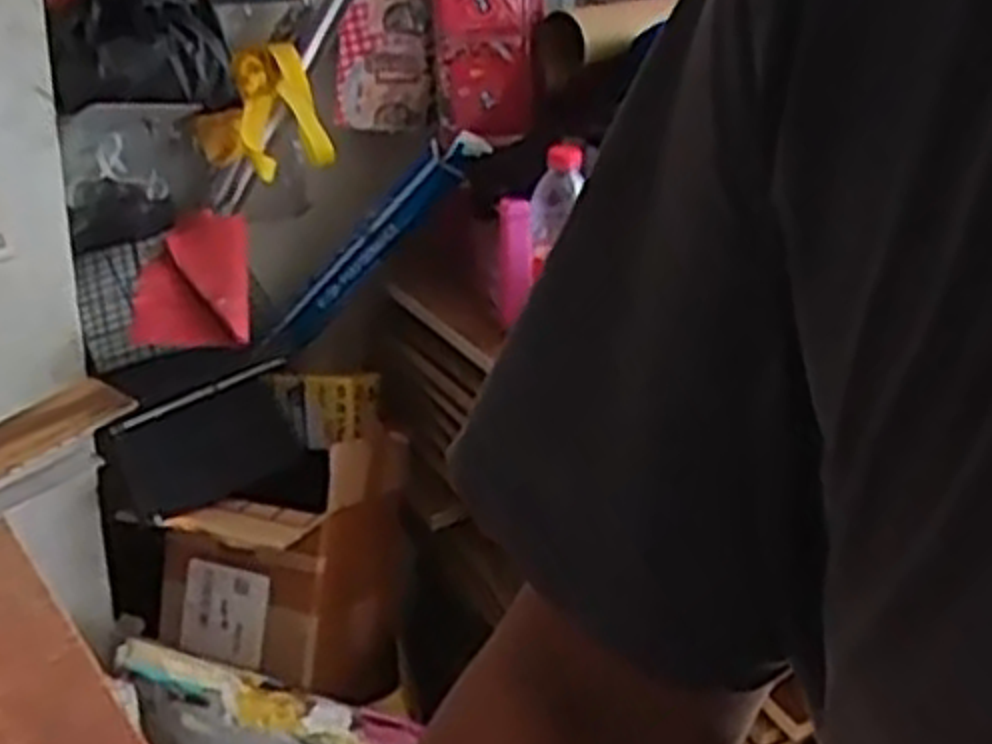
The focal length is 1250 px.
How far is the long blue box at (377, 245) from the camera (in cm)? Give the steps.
Edges: (474, 135), (269, 352)
True size: about 32.9 cm
Apparent size = sqrt((474 - 269)^2 + (352 - 135)^2) = 299 px
Depth = focal length * true size / apparent size = 1250 * 32.9 / 299 = 137.5 cm
